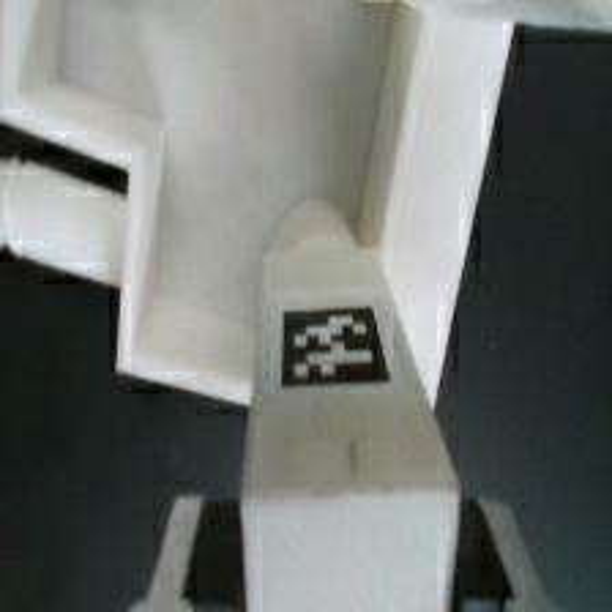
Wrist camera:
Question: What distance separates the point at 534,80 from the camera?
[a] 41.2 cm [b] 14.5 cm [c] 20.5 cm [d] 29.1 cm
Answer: [b]

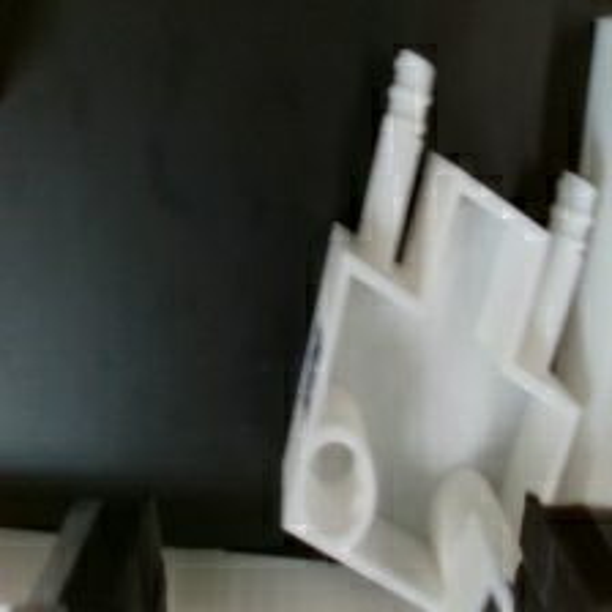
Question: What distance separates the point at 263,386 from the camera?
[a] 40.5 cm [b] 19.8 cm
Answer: [b]

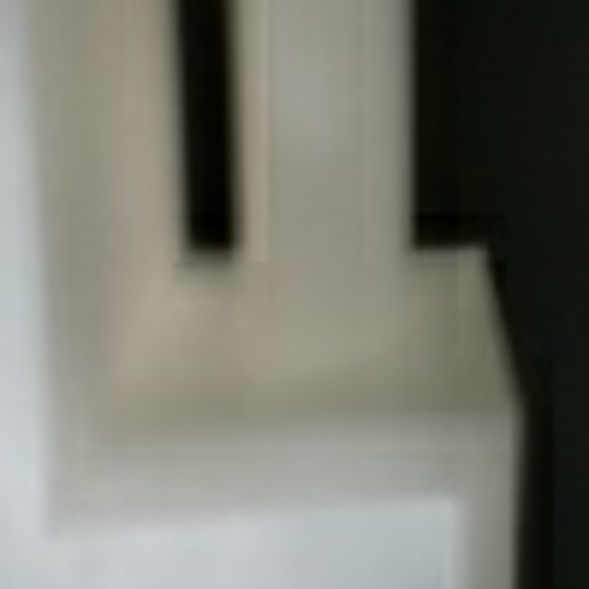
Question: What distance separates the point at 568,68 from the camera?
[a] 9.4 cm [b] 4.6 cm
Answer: [a]

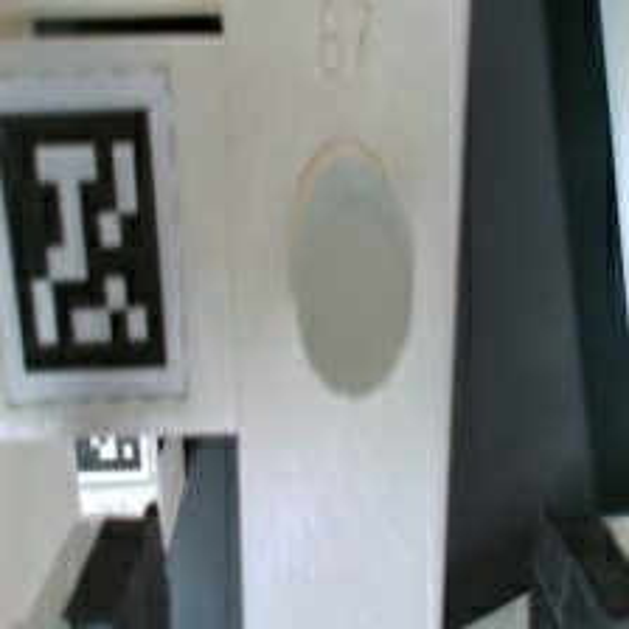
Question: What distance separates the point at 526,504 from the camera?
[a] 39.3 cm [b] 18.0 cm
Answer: [b]

